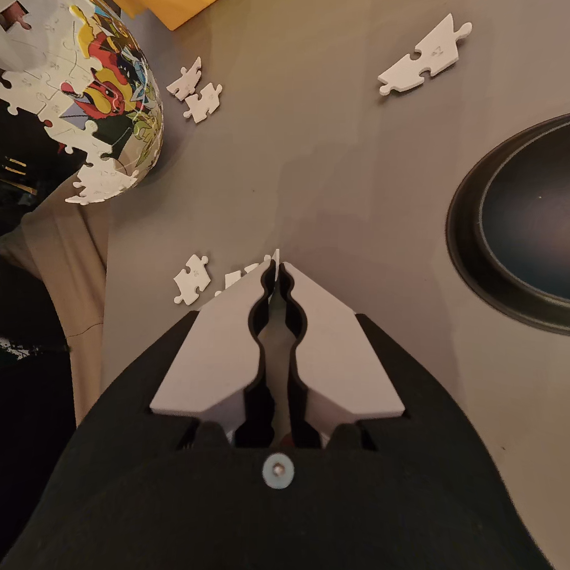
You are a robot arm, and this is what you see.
<question>From where the camera sits, does point [219, 271] lie nearer than point [24, 510]? (yes/no)</question>
<answer>Yes</answer>
<question>Quick one: depth of point [62, 26]? Tell me briefly.</question>
<answer>182 mm from the camera.</answer>
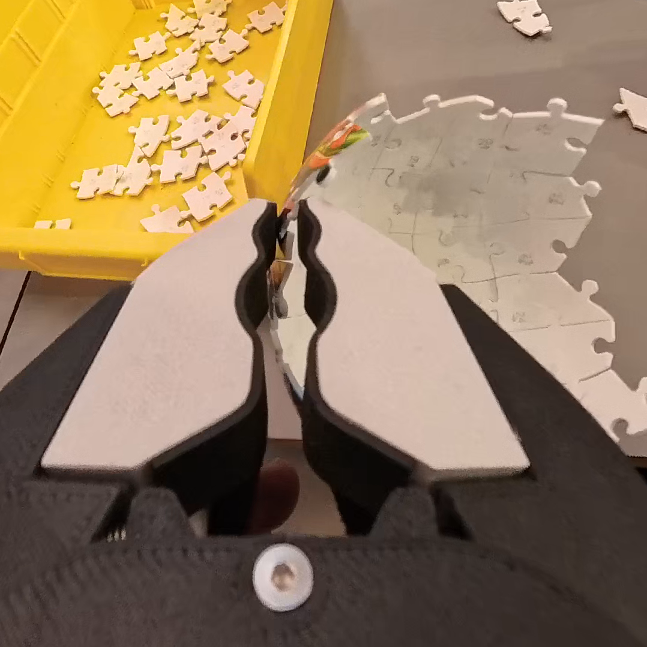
<question>From where the camera sits, does point [403, 215] lie nearer than point [637, 12]? (yes/no)</question>
<answer>Yes</answer>
<question>Quick one: depth of point [195, 308]? Tell me briefly.</question>
<answer>87 mm from the camera.</answer>
